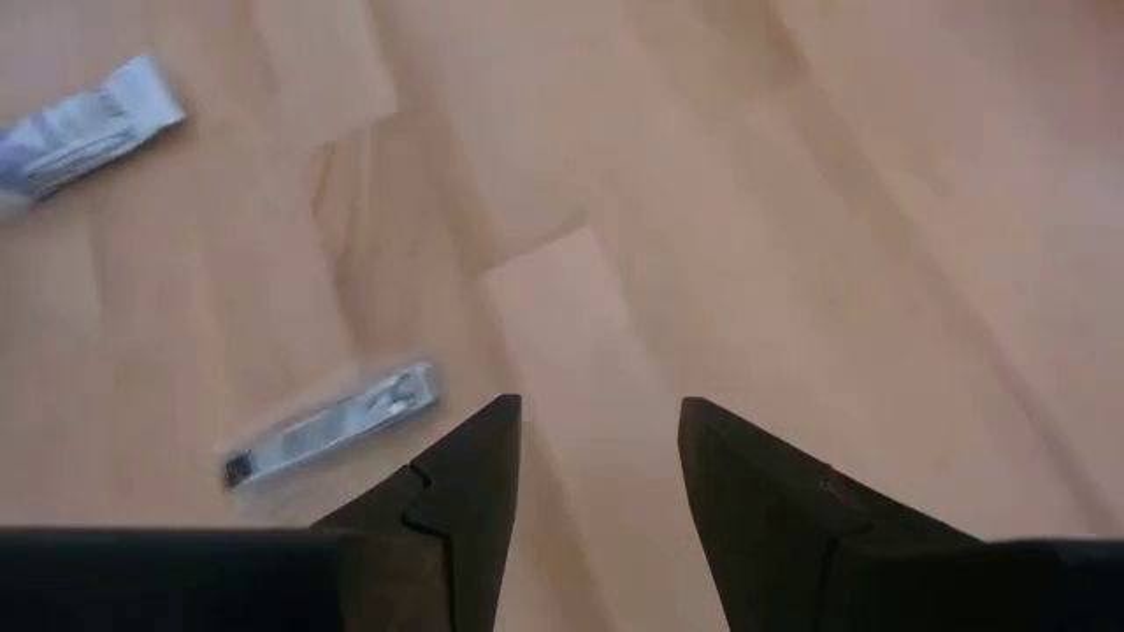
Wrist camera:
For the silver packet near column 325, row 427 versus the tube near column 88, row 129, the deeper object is the tube.
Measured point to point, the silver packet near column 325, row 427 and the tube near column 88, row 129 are 163 mm apart.
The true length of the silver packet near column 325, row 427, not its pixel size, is 79 mm.
